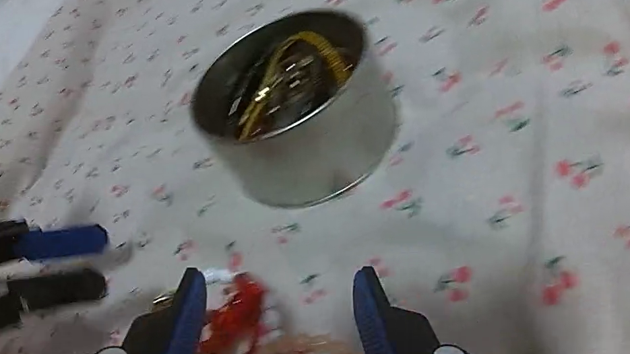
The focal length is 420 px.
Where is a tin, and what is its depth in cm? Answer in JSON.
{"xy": [324, 165], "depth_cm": 18.1}
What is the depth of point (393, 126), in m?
0.196
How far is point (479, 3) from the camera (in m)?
0.197
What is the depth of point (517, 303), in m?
0.122
